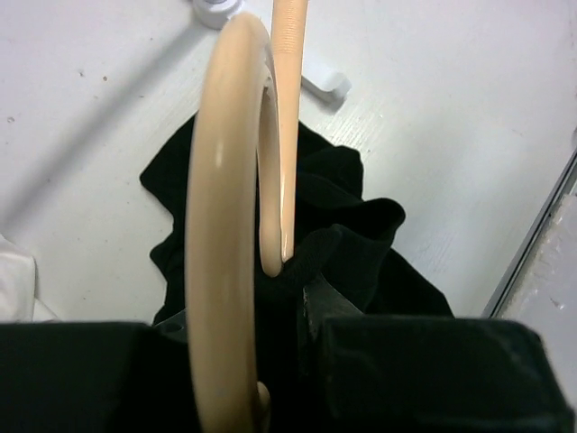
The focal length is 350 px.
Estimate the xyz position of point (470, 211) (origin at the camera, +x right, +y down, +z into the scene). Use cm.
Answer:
(20.1, -1.1, 39.3)

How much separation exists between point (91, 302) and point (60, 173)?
0.462 ft

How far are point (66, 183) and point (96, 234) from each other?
0.213ft

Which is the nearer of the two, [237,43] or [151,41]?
[237,43]

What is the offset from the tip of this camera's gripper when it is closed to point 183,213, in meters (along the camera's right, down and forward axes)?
(-0.103, -0.024, 0.209)

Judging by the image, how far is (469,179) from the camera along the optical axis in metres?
0.399

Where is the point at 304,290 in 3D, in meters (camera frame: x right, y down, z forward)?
(0.004, 0.020, 0.101)

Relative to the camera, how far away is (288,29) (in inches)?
5.61

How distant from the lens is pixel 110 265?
357 mm

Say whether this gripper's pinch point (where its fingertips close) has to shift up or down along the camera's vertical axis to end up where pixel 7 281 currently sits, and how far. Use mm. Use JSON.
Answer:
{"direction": "down", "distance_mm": 41}

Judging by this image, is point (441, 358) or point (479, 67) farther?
point (479, 67)

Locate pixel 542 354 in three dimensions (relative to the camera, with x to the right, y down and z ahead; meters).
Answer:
(0.024, 0.013, 0.033)

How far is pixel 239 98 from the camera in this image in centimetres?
5.6

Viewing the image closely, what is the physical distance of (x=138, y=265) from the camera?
359 mm

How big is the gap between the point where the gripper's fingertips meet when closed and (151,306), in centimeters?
25.3

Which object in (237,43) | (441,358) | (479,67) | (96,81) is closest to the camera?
(441,358)

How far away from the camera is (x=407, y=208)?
389mm

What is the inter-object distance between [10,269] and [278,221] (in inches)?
13.39

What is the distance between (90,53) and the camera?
0.396 m

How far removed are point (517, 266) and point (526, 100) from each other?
0.202 metres

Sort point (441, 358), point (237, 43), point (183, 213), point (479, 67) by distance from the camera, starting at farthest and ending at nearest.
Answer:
point (479, 67)
point (183, 213)
point (237, 43)
point (441, 358)

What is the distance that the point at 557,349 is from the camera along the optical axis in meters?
0.365

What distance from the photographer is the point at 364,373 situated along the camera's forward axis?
31 millimetres

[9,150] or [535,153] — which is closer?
[9,150]

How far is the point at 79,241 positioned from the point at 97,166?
8.1cm

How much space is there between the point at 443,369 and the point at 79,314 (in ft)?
1.296

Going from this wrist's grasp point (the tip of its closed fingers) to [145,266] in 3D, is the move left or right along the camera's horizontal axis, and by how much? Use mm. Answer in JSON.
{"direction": "left", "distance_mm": 143}
